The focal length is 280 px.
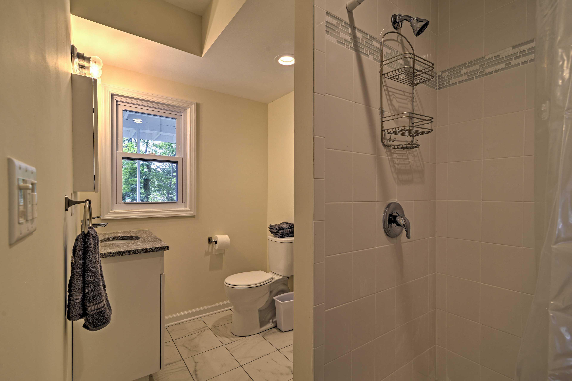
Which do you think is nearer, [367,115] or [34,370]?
[34,370]

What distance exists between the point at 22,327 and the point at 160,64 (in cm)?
233

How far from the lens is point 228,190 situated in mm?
2947

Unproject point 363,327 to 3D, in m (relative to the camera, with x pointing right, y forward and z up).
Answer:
(0.33, 1.17, -0.58)

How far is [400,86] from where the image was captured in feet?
4.32

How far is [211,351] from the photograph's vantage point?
83.5 inches

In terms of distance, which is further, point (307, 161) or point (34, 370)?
point (307, 161)

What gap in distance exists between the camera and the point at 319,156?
1009mm

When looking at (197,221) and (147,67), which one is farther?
(197,221)

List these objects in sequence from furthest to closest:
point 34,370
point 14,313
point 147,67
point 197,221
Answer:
point 197,221 > point 147,67 > point 34,370 > point 14,313

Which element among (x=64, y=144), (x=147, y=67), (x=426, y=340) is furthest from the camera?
(x=147, y=67)

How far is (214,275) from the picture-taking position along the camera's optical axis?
2.84 meters

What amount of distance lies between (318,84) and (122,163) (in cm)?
212

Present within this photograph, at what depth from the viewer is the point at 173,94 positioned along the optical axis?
2.61 meters

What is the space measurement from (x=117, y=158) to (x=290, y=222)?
5.50 ft

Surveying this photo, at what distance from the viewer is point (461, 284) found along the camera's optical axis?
4.79 ft

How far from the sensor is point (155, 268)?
1646mm

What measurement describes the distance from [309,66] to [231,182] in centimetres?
211

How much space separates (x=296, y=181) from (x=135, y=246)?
119 cm

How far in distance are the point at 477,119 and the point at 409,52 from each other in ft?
1.59

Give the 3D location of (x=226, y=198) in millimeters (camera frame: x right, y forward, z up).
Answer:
(-637, 2930, -82)

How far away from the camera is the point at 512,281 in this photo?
4.20 ft

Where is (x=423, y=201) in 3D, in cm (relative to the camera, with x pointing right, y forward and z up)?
(74, 147, -6)
